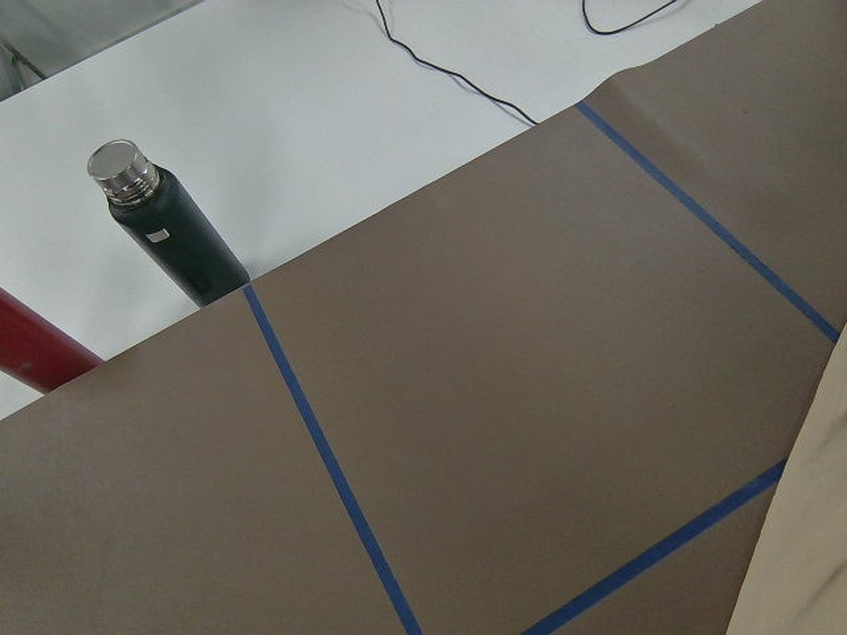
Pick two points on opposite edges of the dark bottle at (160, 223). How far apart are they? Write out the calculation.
Physical span ≈ 6.6 cm
Opposite edges: (136, 242), (192, 200)
Apparent span = sqrt((192 - 136)^2 + (242 - 200)^2) = 70 px
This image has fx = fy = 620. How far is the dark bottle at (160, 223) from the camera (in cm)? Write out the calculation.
Depth = focal length * physical span / apparent span = 620 * 6.6 / 70 = 58.5 cm
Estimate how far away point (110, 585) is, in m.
0.493
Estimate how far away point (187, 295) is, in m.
0.688
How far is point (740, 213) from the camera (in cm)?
56.3
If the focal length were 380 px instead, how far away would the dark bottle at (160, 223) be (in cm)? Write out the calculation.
Depth = focal length * physical span / apparent span = 380 * 6.6 / 70 = 35.8 cm
